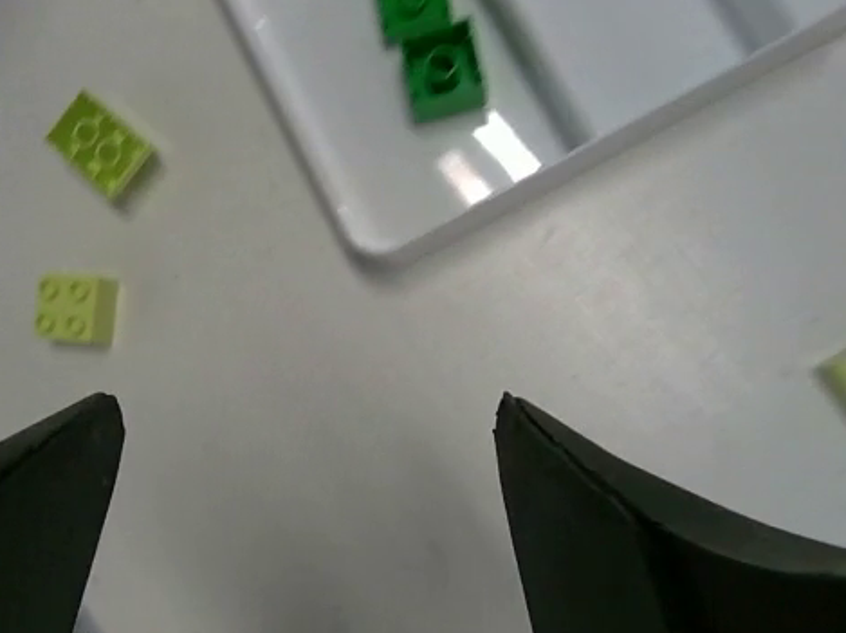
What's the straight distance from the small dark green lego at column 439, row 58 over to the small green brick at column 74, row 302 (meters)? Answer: 0.197 meters or so.
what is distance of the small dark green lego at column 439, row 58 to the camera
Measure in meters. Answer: The small dark green lego at column 439, row 58 sits about 0.296 meters away.
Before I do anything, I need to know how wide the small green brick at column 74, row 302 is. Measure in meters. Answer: Close to 0.036 meters.
